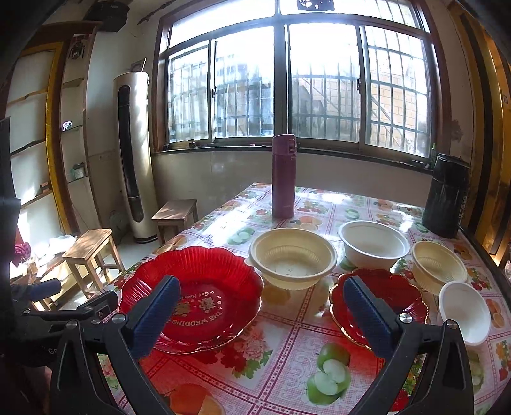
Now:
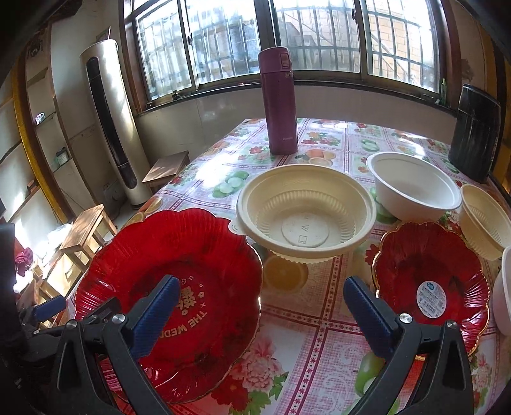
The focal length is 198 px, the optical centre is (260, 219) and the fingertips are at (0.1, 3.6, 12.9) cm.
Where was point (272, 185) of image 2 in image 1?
[271, 240]
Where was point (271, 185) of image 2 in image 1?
[271, 240]
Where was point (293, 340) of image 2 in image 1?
[277, 332]
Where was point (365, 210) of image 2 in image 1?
[330, 261]
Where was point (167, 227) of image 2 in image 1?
[197, 257]
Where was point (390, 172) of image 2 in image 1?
[358, 235]
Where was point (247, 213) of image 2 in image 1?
[255, 256]
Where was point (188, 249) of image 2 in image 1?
[211, 273]
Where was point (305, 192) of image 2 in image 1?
[294, 248]
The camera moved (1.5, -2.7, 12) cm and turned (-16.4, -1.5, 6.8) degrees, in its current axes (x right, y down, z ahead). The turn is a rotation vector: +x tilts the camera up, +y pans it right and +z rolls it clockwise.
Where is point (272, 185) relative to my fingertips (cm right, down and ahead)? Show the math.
Match in image 1: (271, 240)
Lens distortion: small
Corrected for the turn = (271, 240) rotated by (16.4, 1.5, -6.8) degrees = (275, 181)
Shift in y = 181 − 185 = -4 px, too small to triangulate
Estimated depth ≈ 24.2 cm
Right of the camera = (x − centre x) × depth ÷ focal length = (272 − 260) × 24.2 ÷ 198 = 1.5 cm
Down from the camera = (y − centre y) × depth ÷ focal length = (185 − 219) × 24.2 ÷ 198 = -4.2 cm
From the fingertips = (right, down, depth) − fingertips = (1.5, -4.2, 24.2) − (0.1, 3.6, 12.9) = (1.4, -7.8, 11.3) cm
Is that point where the fingertips would close? no
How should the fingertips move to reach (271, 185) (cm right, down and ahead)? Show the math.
Match in image 1: (271, 240)
Lens distortion: small
Corrected for the turn = (271, 240) rotated by (16.4, 1.5, -6.8) degrees = (275, 181)
Shift in x = 275 − 271 = 4 px, too small to triangulate
Estimated depth ≈ 24.1 cm
Right of the camera = (x − centre x) × depth ÷ focal length = (271 − 260) × 24.1 ÷ 198 = 1.3 cm
Down from the camera = (y − centre y) × depth ÷ focal length = (185 − 219) × 24.1 ÷ 198 = -4.1 cm
From the fingertips = (right, down, depth) − fingertips = (1.3, -4.1, 24.1) − (0.1, 3.6, 12.9) = (1.2, -7.7, 11.2) cm
Is that point where the fingertips would close? no
